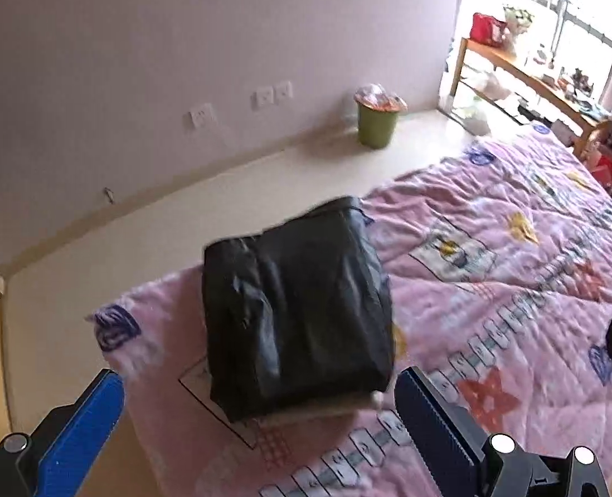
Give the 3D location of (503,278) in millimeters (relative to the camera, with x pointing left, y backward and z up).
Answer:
(-463, -703, -60)

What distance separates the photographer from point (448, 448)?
0.077 metres

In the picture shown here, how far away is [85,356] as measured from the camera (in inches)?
38.45

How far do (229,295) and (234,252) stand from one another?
113 mm

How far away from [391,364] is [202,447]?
1.101 ft

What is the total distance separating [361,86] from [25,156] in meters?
1.568

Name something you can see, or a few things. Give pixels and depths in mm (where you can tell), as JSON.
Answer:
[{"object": "folded black jacket", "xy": [297, 303], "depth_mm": 524}, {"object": "green bin", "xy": [377, 122], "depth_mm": 1555}, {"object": "wooden bench", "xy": [533, 82]}, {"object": "pink quilt", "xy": [504, 297], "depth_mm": 675}]

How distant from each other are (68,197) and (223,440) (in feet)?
3.934

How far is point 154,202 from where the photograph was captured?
4.654ft

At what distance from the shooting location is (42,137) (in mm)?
921

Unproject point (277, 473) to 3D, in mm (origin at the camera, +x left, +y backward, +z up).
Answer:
(35, -463, -361)

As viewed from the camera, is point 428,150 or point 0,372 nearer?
point 0,372

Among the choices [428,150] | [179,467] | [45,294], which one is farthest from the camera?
[428,150]

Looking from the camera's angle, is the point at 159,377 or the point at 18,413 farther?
the point at 18,413

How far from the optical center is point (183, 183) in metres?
1.461

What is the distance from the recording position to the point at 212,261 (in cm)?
63.5

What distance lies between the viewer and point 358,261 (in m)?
0.566

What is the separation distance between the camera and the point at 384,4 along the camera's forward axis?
1293 millimetres
